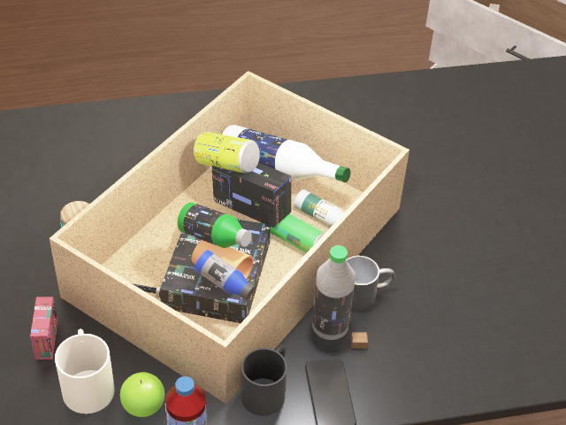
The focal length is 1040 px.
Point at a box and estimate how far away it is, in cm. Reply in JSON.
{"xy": [254, 193], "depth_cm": 203.2}
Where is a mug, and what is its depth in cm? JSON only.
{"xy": [84, 362], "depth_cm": 186.2}
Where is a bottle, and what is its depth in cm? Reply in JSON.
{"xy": [224, 274], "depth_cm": 184.6}
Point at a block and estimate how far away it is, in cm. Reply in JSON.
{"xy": [359, 340], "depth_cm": 193.0}
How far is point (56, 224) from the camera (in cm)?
212.6
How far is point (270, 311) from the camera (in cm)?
182.3
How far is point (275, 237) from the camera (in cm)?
211.9
